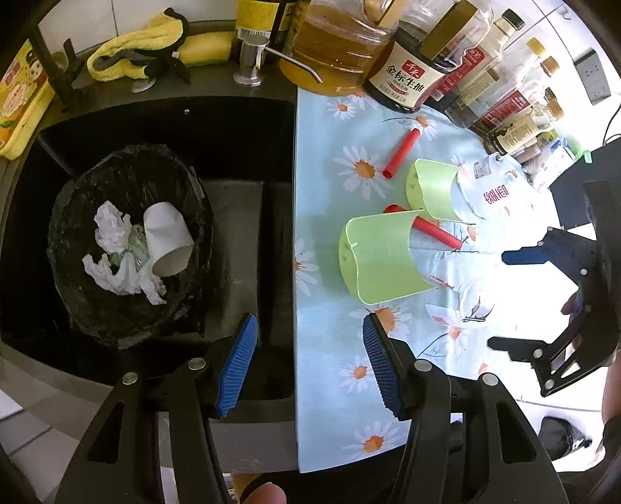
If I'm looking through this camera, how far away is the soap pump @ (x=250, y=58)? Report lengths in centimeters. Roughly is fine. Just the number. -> 18
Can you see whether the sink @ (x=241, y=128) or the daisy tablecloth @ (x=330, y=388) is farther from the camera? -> sink
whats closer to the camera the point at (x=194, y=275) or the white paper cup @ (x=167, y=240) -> point at (x=194, y=275)
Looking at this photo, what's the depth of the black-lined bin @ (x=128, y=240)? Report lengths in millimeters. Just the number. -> 281
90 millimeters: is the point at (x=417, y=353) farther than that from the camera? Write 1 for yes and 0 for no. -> 1
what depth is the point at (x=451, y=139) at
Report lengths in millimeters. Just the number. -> 298
